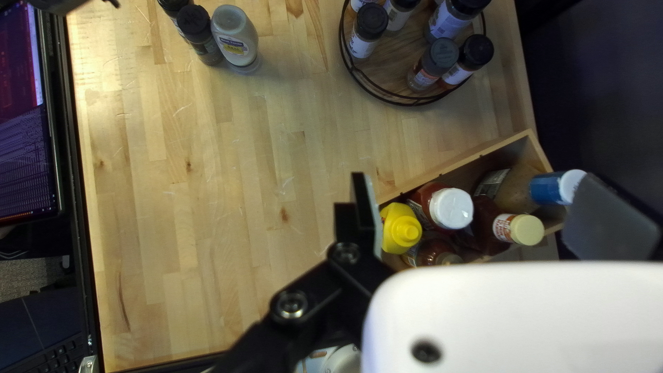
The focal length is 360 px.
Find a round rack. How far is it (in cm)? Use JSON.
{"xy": [378, 72], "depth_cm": 59.7}
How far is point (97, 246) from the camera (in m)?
0.567
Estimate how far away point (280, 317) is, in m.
0.101
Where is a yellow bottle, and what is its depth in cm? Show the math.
Pixel: (401, 229)
Edge pixels: (399, 203), (403, 253)
Apparent size = sqrt((403 - 399)^2 + (253 - 203)^2) = 50 px
Physical size: about 6.8 cm
Depth = focal length * physical size / apparent size = 360 * 6.8 / 50 = 49.0 cm
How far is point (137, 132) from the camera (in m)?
0.583
